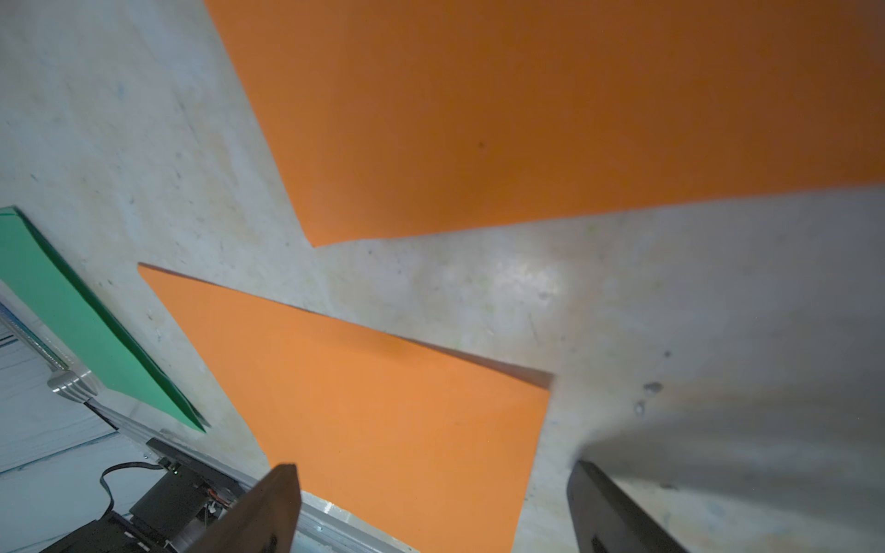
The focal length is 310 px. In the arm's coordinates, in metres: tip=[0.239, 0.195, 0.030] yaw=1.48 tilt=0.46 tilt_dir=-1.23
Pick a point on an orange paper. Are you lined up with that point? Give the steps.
Orange paper: at (407, 431)
Spot straight below the gripper: (458, 420)
Offset right in the picture ≈ -0.021 m
Offset up in the picture ≈ -0.021 m
Picture right, in the arm's axes = (cos(yaw), sin(yaw)) = (cos(1.48), sin(1.48)) = (0.091, 0.996)
Picture up, in the arm's axes = (-sin(yaw), cos(yaw)) = (-0.996, 0.091)
Move = offset right * picture right + offset up * picture up = -0.021 * (0.091, 0.996) + (-0.021) * (-0.996, 0.091) = (0.019, -0.023) m
Target = tip + move = (0.239, 0.195) + (0.019, -0.023) = (0.258, 0.172) m
Distance to move = sqrt(0.019^2 + (-0.023)^2) = 0.030 m
Lined up (within 0.02 m)? 0.030 >= 0.02, so no
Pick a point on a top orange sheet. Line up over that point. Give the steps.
Top orange sheet: at (453, 114)
Spot straight below the gripper: (458, 420)
Offset right in the picture ≈ -0.004 m
Offset up in the picture ≈ 0.088 m
Picture right, in the arm's axes = (cos(yaw), sin(yaw)) = (cos(1.48), sin(1.48)) = (0.091, 0.996)
Picture up, in the arm's axes = (-sin(yaw), cos(yaw)) = (-0.996, 0.091)
Move = offset right * picture right + offset up * picture up = -0.004 * (0.091, 0.996) + 0.088 * (-0.996, 0.091) = (-0.088, 0.004) m
Target = tip + move = (0.239, 0.195) + (-0.088, 0.004) = (0.151, 0.199) m
Distance to move = sqrt((-0.088)^2 + 0.004^2) = 0.088 m
Lined up already (within 0.02 m)? 0.088 >= 0.02, so no
